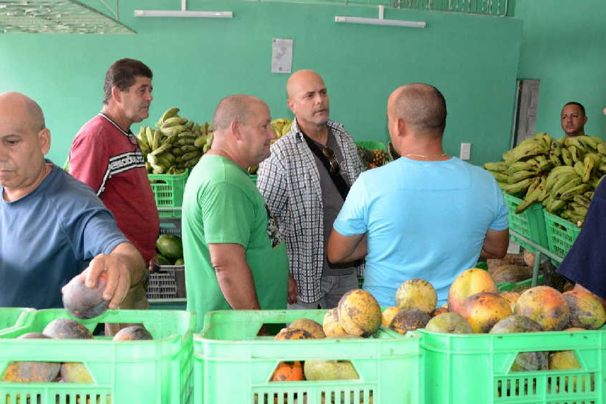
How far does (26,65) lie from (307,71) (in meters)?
3.64

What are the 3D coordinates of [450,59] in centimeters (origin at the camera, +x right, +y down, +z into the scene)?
(161, -155, 644)

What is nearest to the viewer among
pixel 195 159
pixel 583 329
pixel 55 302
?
pixel 583 329

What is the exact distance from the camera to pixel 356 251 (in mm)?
2388

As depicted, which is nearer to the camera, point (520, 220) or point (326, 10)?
point (520, 220)

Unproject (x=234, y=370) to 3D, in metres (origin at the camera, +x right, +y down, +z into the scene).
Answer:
(-0.13, 0.32, 1.12)

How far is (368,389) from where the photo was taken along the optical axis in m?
1.15

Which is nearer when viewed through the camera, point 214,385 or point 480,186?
point 214,385

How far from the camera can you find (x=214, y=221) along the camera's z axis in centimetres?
232

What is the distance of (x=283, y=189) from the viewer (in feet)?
10.3

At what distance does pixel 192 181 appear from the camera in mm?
2438

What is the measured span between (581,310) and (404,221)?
85cm

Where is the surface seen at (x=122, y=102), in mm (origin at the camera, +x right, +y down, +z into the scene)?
(-1004, -551, 3321)

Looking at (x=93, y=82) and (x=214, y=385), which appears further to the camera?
(x=93, y=82)

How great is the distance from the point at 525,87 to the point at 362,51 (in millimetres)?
5479

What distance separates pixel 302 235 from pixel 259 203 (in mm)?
721

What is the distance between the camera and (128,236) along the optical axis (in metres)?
3.31

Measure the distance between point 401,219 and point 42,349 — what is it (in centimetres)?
139

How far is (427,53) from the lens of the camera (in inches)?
252

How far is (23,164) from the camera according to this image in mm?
1968

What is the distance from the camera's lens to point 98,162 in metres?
3.07

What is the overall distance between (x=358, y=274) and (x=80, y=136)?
1744mm

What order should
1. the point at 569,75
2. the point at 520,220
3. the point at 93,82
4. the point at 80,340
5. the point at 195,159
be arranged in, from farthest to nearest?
1. the point at 569,75
2. the point at 93,82
3. the point at 195,159
4. the point at 520,220
5. the point at 80,340
